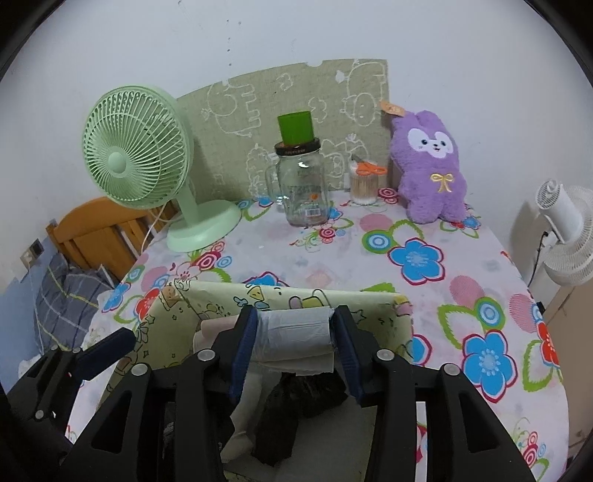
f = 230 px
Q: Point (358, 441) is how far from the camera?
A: Approx. 13.3 centimetres.
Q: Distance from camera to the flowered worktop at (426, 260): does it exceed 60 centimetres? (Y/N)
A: N.
